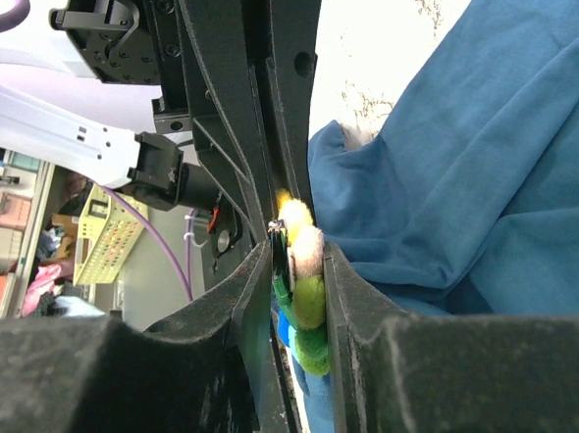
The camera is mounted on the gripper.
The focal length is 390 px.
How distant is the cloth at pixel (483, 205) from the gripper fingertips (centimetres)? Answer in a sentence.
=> The cloth at pixel (483, 205) is located 14.0cm from the end effector's fingertips.
